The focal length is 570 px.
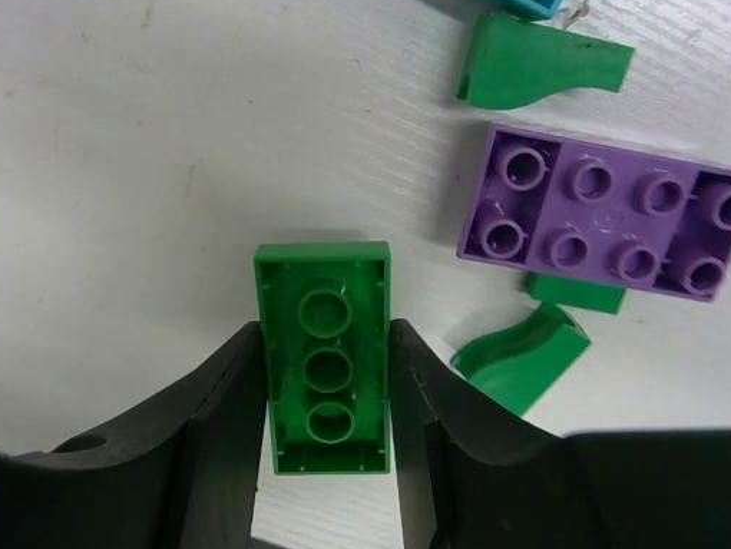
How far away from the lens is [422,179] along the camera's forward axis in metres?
0.144

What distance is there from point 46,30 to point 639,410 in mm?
191

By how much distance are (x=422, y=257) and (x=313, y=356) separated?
3.9cm

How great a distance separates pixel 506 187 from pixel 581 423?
8.6 centimetres

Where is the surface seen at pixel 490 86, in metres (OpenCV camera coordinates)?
(0.027, -0.040, 0.121)

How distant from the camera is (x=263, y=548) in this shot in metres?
0.195

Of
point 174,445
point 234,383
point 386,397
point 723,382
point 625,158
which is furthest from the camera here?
point 723,382

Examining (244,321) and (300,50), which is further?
(244,321)

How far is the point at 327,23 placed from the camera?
129 mm

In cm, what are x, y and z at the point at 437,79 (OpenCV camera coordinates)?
(1.7, -4.6, 13.4)

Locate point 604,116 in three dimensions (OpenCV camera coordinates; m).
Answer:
(0.058, -0.038, 0.138)

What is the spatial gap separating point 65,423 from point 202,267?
7.2 centimetres

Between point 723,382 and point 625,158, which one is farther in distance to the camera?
point 723,382

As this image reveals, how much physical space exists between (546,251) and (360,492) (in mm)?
103

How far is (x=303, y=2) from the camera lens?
127mm

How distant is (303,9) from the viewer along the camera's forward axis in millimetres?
128

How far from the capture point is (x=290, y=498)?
0.609 ft

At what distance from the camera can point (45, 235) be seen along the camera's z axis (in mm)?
149

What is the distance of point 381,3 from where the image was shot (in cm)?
12.7

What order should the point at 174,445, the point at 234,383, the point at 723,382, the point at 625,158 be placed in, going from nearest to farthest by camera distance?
the point at 174,445
the point at 234,383
the point at 625,158
the point at 723,382

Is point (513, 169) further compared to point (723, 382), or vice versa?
point (723, 382)

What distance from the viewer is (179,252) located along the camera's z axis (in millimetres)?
151

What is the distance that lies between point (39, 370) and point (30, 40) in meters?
0.094
